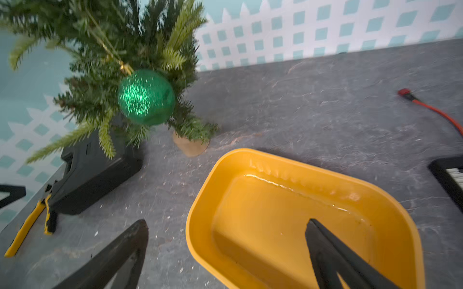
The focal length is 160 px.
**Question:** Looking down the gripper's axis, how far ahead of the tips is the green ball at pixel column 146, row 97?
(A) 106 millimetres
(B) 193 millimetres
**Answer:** A

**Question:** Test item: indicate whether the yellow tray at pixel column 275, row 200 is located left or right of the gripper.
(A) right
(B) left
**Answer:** A

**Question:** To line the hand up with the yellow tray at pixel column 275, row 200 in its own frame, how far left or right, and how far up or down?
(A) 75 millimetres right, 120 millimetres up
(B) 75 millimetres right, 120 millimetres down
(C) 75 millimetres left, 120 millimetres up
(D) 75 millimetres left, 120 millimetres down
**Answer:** B

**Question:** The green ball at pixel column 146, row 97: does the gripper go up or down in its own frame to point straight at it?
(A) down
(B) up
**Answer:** B

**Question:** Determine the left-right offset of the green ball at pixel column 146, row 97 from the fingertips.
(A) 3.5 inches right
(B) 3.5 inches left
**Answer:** B

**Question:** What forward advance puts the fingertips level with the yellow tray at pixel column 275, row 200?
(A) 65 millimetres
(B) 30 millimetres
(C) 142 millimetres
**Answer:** C

